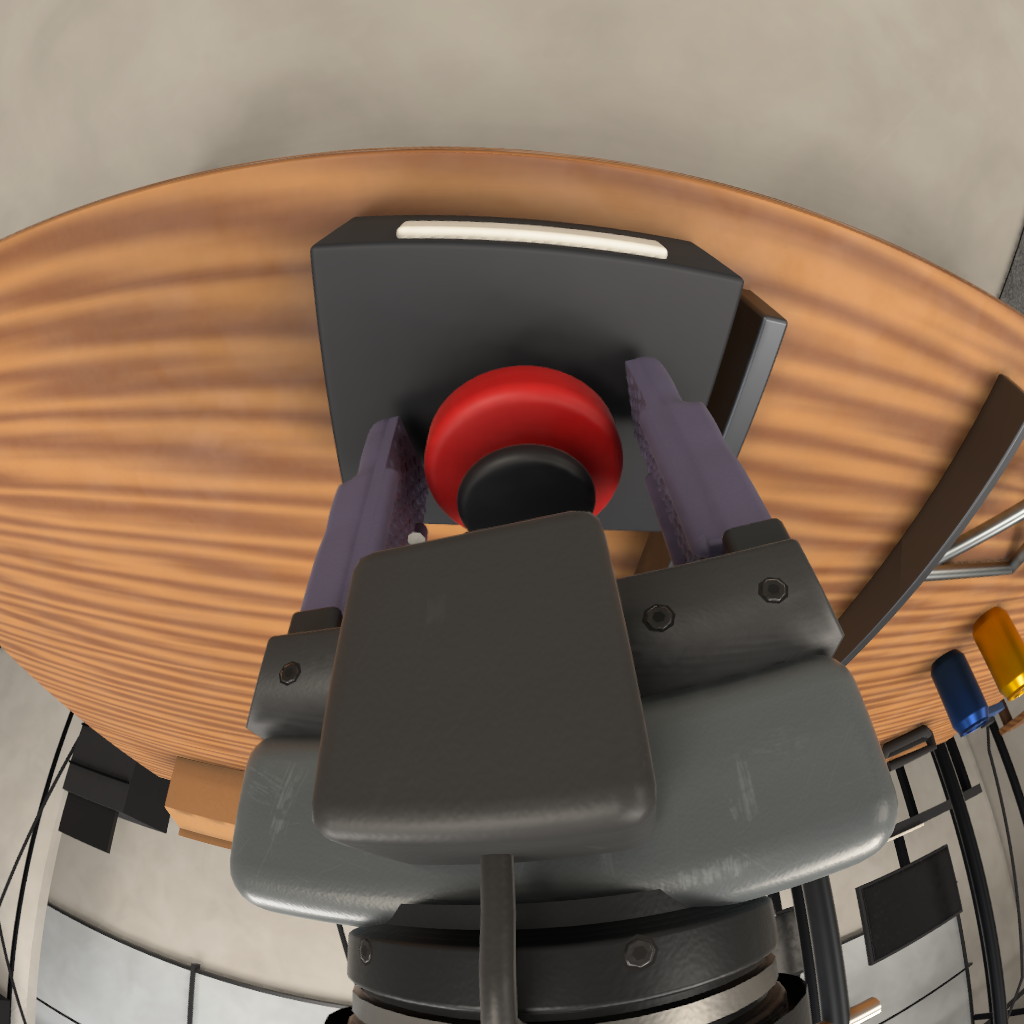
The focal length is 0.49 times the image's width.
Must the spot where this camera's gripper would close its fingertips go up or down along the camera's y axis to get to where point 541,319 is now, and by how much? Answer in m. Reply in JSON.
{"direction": "up", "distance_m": 0.028}

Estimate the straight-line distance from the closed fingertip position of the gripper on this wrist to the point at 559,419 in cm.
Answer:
3.5

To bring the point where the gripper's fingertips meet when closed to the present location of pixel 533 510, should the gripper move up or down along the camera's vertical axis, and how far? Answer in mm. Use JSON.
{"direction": "down", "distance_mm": 28}

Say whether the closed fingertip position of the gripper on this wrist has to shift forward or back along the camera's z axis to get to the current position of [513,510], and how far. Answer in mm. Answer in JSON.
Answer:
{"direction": "back", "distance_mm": 30}

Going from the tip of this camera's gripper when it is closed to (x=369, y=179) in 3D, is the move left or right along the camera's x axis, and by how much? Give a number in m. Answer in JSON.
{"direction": "left", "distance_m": 0.054}

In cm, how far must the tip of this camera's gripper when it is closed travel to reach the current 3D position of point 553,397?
3.7

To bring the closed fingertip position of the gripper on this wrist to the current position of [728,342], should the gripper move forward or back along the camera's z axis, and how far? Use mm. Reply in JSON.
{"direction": "forward", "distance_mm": 23}

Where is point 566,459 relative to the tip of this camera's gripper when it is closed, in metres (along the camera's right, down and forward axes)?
(0.010, 0.016, -0.038)

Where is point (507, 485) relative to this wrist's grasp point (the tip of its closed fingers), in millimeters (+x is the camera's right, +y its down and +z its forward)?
(-4, 22, -35)

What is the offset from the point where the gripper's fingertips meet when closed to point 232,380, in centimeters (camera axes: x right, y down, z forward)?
(-13.2, -3.2, 4.4)

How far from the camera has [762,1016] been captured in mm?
30

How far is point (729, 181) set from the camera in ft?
2.50

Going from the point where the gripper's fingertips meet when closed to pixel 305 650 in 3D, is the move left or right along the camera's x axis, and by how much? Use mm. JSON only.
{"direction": "left", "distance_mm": 39}

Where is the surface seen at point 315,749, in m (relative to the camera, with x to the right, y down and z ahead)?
(-0.029, 0.035, 0.064)

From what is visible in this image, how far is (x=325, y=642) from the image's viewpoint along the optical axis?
80 millimetres

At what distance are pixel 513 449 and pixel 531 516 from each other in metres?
0.02

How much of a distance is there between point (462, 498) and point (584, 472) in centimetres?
3.1

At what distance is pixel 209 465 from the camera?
23.2 cm

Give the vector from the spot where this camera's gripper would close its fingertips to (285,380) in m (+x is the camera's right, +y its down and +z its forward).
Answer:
(-0.104, -0.031, 0.046)
